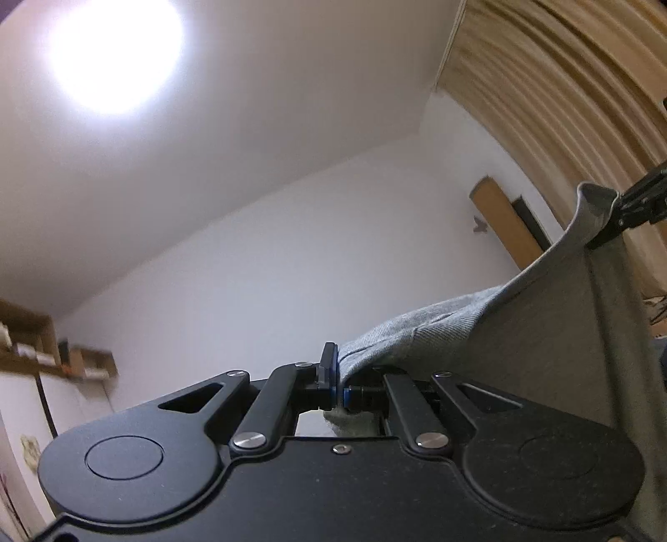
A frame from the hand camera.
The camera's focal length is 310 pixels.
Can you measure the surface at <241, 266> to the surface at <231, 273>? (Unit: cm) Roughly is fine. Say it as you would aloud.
nine centimetres

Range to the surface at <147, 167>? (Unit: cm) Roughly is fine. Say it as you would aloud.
one hundred fifty-six centimetres

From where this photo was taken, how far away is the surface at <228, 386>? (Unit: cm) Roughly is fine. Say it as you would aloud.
eight centimetres

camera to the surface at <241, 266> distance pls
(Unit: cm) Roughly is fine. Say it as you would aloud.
two hundred twenty-four centimetres

